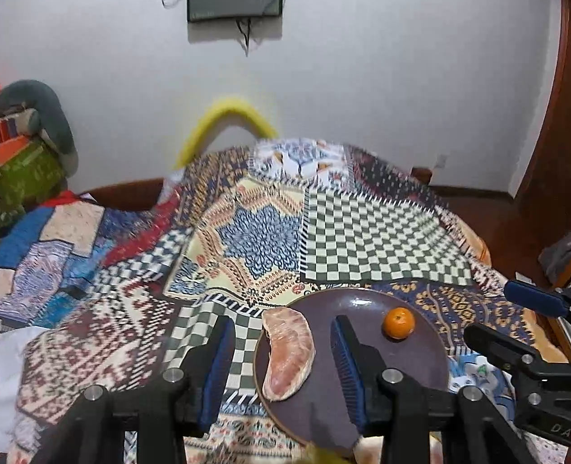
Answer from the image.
> what depth is the white wall near (374,98) at
Report lengths in millimetres.
1242 mm
> What's the distance from my viewpoint to the round dark purple plate near (419,363), in millimetres?
236 mm
> For point (260,351) and point (268,113), which is farther from the camera?
point (268,113)
> Is point (116,68) nearer to the camera than the pink peeled pomelo segment near (288,359), or the other way round?
the pink peeled pomelo segment near (288,359)
> How much more depth does point (218,74) have than point (281,407), in millimetres?
888 mm
